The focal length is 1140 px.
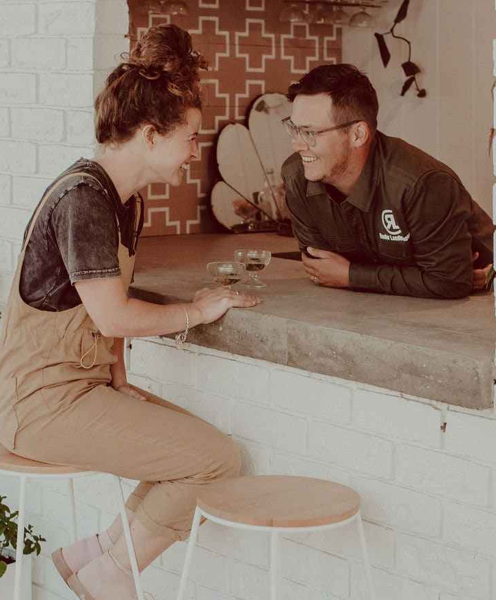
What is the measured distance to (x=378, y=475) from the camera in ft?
8.77

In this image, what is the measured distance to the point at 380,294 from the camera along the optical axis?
3121 mm

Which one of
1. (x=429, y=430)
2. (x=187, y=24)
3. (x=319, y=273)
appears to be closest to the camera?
(x=429, y=430)

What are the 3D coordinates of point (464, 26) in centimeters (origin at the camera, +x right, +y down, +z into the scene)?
(93, -118, 490)

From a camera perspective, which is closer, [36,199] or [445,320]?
[445,320]

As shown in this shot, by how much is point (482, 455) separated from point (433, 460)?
0.14 m

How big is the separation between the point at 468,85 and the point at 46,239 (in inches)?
109

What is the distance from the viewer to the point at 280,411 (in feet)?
9.43

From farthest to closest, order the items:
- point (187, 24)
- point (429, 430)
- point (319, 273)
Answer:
point (187, 24) > point (319, 273) > point (429, 430)

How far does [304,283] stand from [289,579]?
0.87 meters

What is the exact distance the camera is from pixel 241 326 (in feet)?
9.28

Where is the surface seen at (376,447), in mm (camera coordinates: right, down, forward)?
(300, 344, 2671)

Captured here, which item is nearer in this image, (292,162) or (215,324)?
(215,324)

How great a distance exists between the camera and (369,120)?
325 cm

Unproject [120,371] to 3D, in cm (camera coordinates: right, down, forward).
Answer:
(-34, 19, 299)

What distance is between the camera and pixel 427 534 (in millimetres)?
2588

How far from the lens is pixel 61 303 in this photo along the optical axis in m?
2.73

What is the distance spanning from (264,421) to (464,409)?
24.4 inches

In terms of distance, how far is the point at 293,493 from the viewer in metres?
2.50

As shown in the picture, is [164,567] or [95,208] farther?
[164,567]

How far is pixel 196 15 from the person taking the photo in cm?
452

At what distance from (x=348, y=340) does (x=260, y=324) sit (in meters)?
0.28

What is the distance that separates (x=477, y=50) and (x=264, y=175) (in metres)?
1.07
